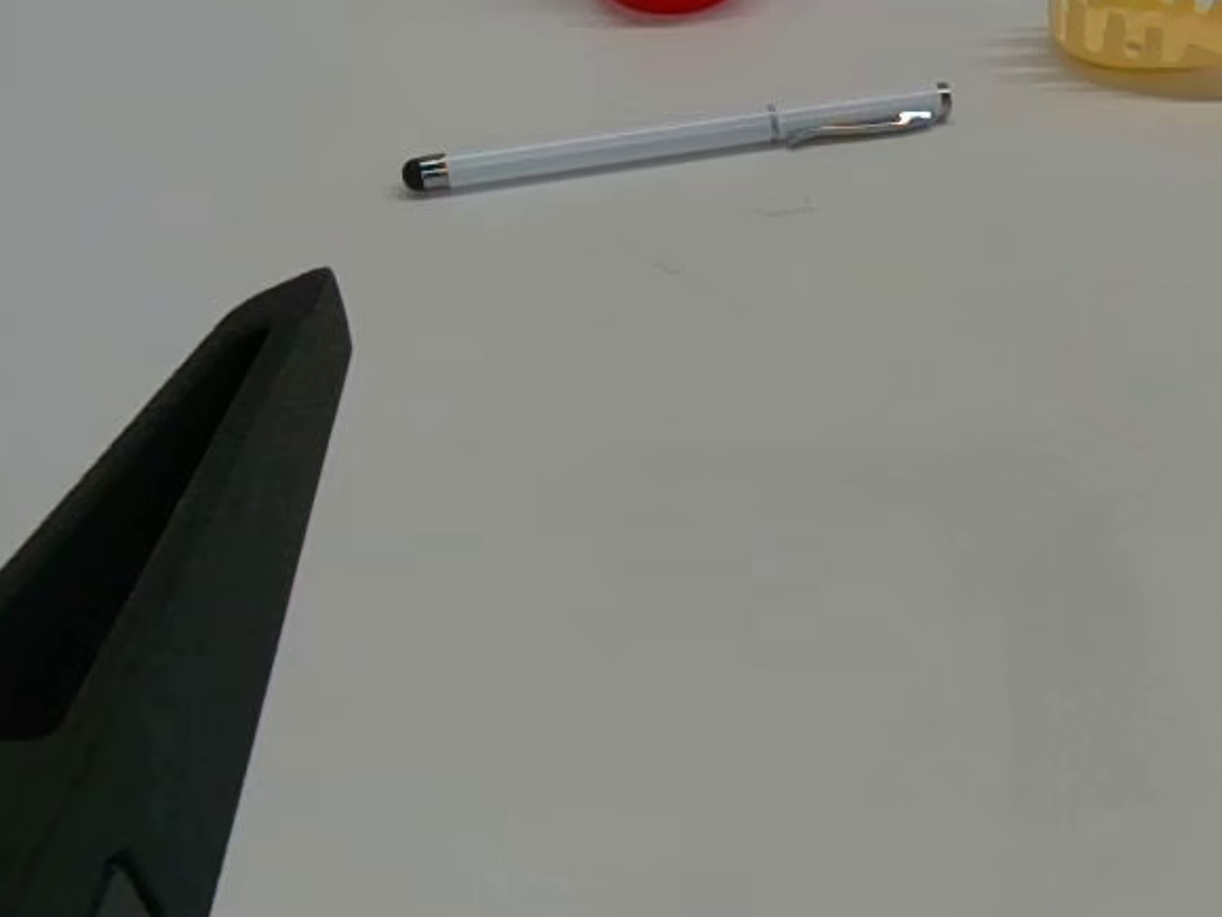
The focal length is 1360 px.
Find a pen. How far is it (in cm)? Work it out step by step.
Pixel: (888, 112)
Edges: (403, 178), (950, 103)
Size in the image = sqrt((950 - 403)**2 + (178 - 103)**2) = 552 px
Physical size ~ 14.0 cm
Distance = focal length * physical size / size in the image = 1360 * 14.0 / 552 = 34.5 cm
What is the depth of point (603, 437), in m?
0.269
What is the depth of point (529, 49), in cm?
38.8
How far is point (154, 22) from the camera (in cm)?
40.6
